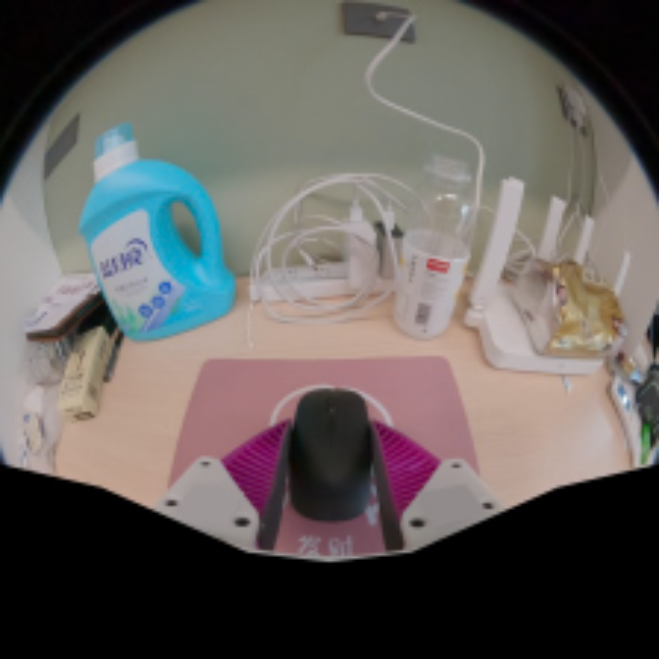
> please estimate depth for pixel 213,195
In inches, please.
About 11.1 inches.
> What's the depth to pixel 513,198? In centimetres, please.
About 16.2 centimetres.
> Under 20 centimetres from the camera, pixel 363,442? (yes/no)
Yes.
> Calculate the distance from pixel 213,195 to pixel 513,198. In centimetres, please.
About 34.5 centimetres.
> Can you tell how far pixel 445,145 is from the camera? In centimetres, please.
About 23.7 centimetres.
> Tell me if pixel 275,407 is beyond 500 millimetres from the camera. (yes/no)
No.
